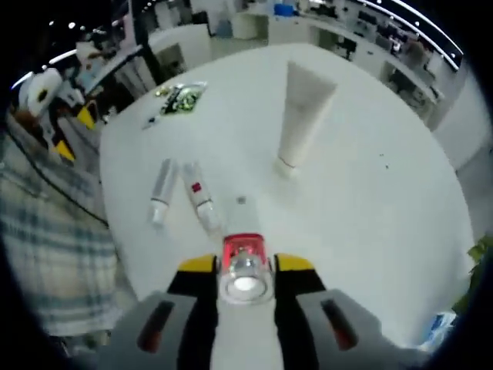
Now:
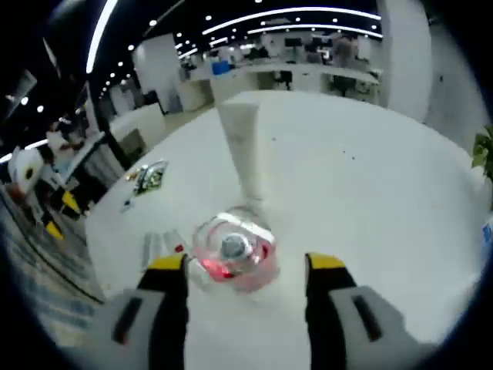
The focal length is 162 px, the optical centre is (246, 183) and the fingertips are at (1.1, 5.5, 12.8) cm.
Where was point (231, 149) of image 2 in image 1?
[286, 112]
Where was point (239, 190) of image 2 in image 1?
[276, 150]
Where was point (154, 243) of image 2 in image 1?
[172, 173]
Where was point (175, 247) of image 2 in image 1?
[192, 184]
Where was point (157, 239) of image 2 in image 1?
[175, 170]
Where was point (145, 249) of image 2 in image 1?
[160, 177]
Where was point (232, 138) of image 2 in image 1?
[292, 103]
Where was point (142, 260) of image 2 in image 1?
[154, 187]
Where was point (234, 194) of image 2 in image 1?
[267, 148]
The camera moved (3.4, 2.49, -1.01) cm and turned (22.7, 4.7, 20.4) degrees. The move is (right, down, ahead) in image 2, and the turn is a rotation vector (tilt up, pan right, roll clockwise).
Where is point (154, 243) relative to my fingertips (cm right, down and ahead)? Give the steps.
Match in image 1: (172, 173)
Lens distortion: too large to triangulate
Depth by eye ≈ 24.6 cm
Right of the camera ≈ -16.9 cm
Down from the camera ≈ 10.9 cm
Offset = (right, down, depth) - fingertips = (-16.9, 10.9, 24.6) - (1.1, 5.5, 12.8) = (-18.0, 5.4, 11.8) cm
If I closed now, would that point be between the fingertips? no
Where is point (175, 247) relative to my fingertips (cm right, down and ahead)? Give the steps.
Match in image 1: (192, 184)
Lens distortion: too large to triangulate
Depth by eye ≈ 22.8 cm
Right of the camera ≈ -11.5 cm
Down from the camera ≈ 10.2 cm
Offset = (right, down, depth) - fingertips = (-11.5, 10.2, 22.8) - (1.1, 5.5, 12.8) = (-12.6, 4.7, 10.0) cm
If I closed now, would that point be between the fingertips? no
